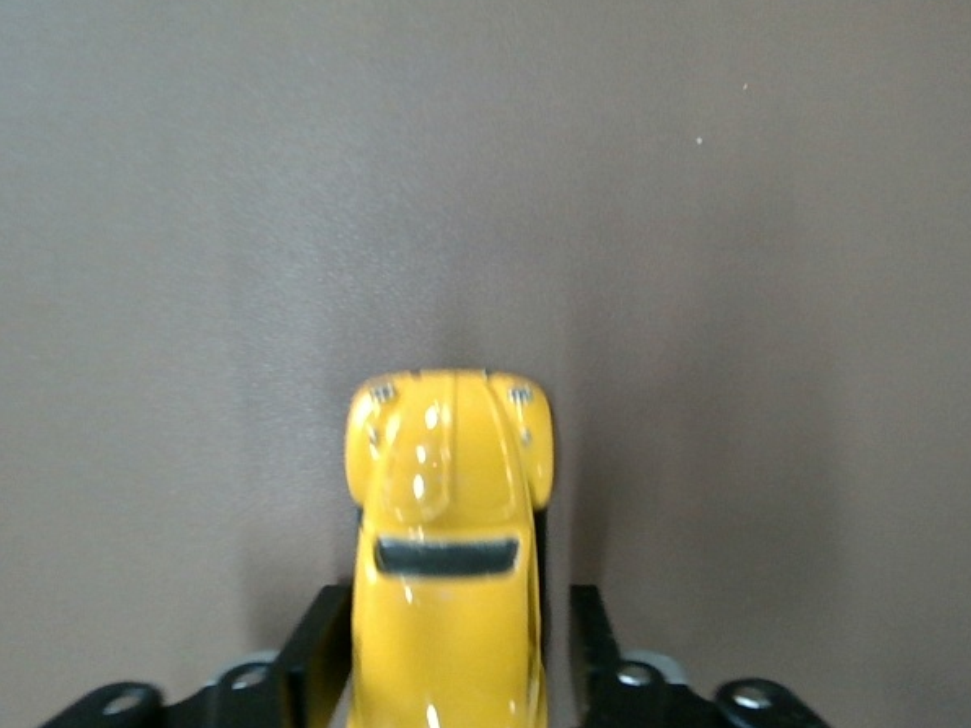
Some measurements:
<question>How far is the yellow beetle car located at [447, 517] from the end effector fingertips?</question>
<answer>Roughly 0.051 m</answer>
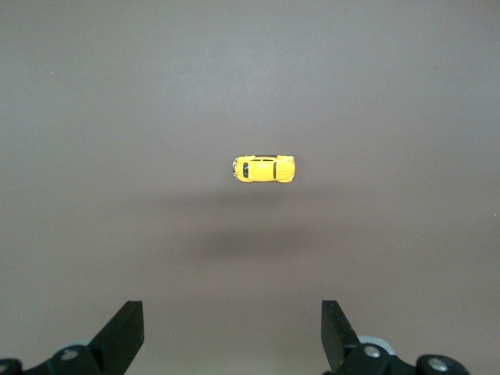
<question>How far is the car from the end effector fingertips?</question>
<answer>Roughly 0.367 m</answer>
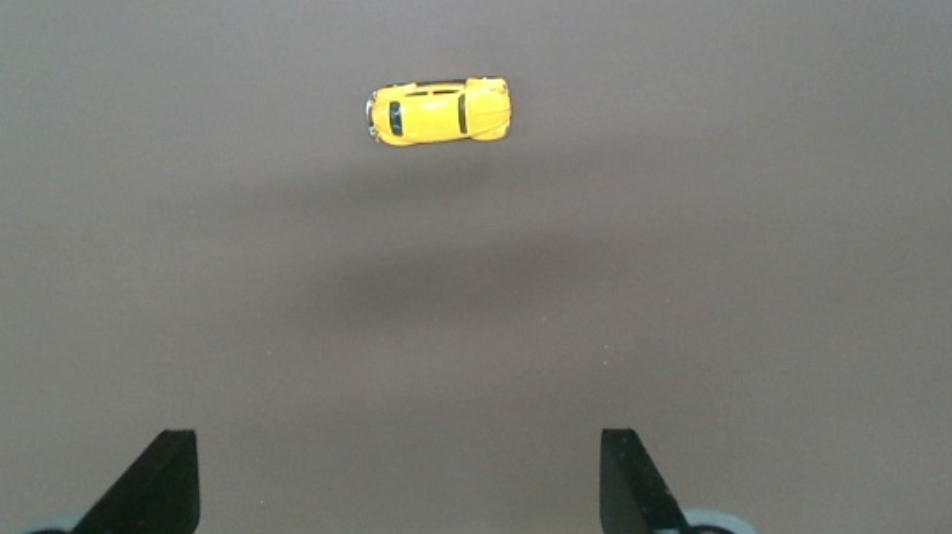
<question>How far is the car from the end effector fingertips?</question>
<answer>Roughly 0.359 m</answer>
